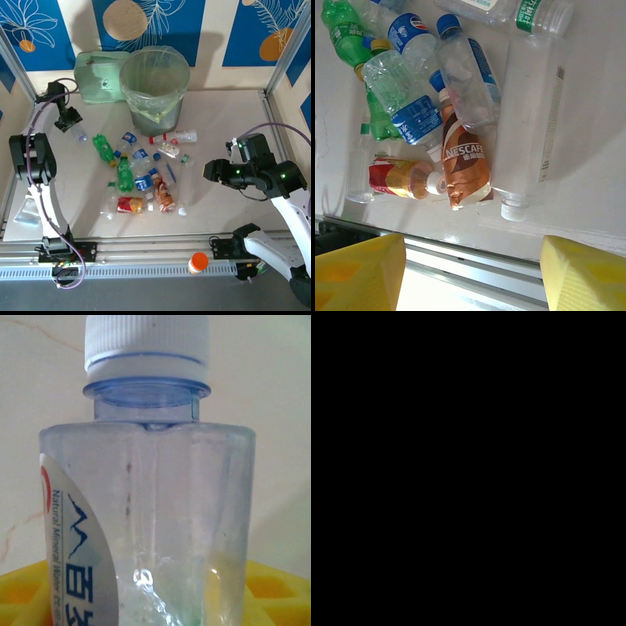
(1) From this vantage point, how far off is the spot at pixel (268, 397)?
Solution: 181 millimetres
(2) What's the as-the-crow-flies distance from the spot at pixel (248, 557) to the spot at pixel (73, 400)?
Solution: 165 millimetres
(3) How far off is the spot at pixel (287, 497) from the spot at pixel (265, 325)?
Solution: 122 millimetres
